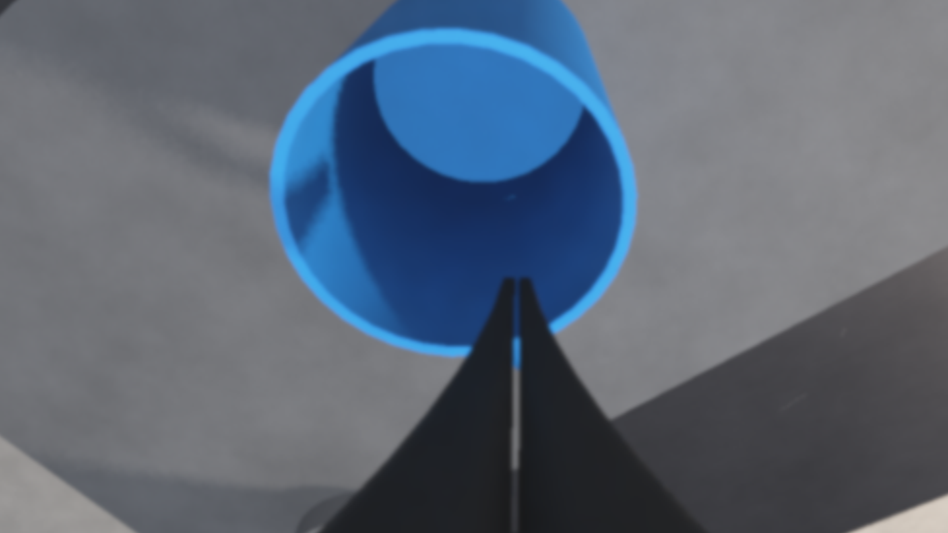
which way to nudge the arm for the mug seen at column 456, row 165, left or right Left, I think.
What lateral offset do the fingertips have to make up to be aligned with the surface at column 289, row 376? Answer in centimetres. From here, 10.9 cm to the left.
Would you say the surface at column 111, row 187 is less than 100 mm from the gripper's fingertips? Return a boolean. False
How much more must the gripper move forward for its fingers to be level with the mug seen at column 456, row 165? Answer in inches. About 4.0 in.
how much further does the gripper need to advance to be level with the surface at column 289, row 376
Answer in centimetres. Still 11.3 cm.
